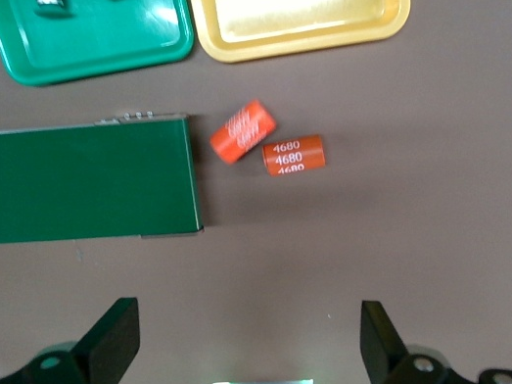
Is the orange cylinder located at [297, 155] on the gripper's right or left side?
Right for the orange cylinder located at [297, 155].
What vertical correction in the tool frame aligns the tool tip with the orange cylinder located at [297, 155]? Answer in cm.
Shift 4.2 cm up.
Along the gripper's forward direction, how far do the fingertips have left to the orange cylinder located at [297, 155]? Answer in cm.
Around 34.8 cm to go.
